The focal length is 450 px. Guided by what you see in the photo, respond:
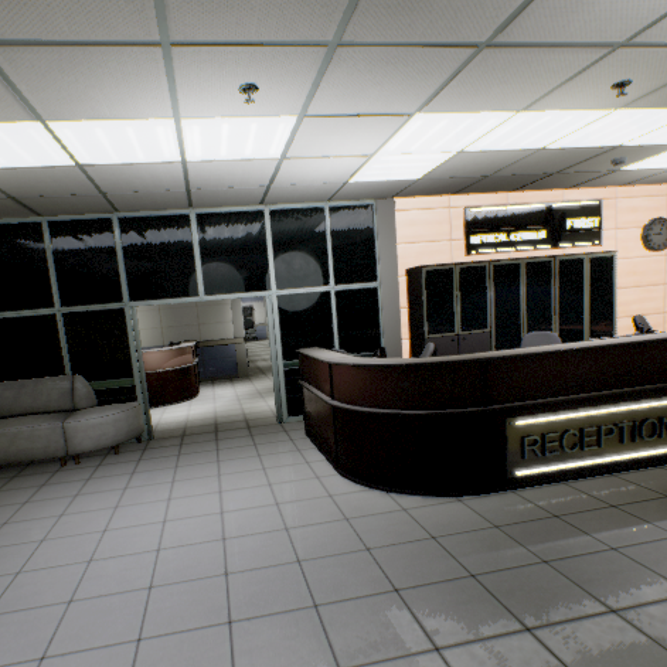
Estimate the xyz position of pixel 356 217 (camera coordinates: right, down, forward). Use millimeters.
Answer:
(301, -1735, 7245)

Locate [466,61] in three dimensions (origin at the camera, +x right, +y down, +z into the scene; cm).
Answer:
(89, -184, 344)

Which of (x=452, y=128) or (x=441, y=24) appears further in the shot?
(x=452, y=128)

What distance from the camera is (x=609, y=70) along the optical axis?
12.7ft

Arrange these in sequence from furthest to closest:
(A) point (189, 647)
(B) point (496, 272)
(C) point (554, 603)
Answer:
(B) point (496, 272) > (C) point (554, 603) > (A) point (189, 647)

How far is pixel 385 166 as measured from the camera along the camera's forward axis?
18.4ft

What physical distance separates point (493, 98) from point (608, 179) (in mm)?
4616

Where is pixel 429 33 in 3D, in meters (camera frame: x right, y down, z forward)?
(0.55, -1.78, 3.00)

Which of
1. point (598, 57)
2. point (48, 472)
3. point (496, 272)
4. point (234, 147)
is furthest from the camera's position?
point (496, 272)

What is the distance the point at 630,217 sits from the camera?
854cm

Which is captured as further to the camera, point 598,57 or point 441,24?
point 598,57

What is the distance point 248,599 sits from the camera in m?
2.57

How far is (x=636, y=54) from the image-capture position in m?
3.67

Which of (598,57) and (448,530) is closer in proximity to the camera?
(448,530)

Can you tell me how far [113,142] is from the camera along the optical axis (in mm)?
3919

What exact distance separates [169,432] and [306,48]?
18.4ft

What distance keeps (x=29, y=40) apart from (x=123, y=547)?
337 cm

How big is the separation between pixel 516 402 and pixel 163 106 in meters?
3.66

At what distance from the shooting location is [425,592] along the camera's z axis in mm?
2615

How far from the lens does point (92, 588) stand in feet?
8.92

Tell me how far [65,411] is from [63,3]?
5.13 metres

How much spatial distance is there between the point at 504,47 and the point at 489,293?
432 centimetres

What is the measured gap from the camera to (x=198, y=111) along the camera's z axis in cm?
357
